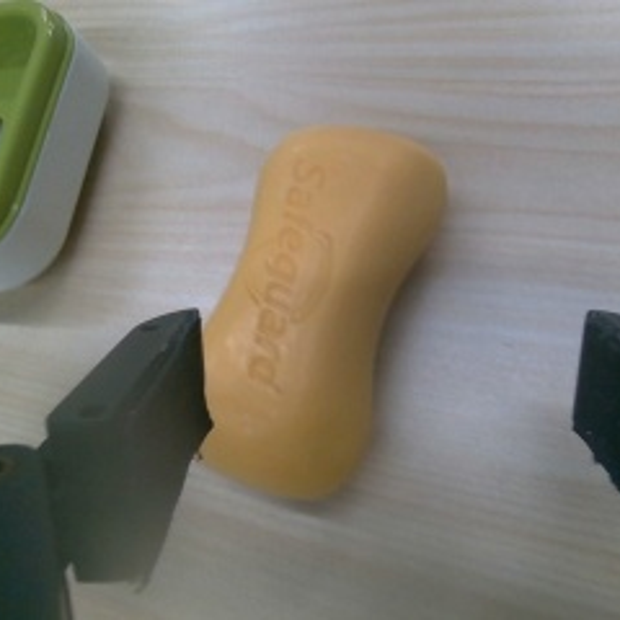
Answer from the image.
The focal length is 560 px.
The object referred to as the orange soap bar is roughly 90 mm long.
Edge to edge, the orange soap bar spans 37 mm.
The camera sees the orange soap bar at a depth of 133 mm.
